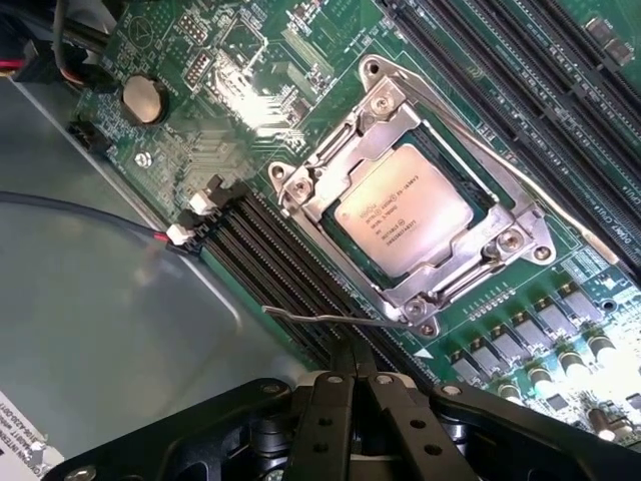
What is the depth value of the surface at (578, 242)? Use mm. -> 145 mm
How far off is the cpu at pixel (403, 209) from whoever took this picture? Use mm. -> 153 mm
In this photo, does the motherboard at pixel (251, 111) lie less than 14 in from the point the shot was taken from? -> yep
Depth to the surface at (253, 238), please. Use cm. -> 18.3 cm
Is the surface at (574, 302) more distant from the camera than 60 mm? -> yep
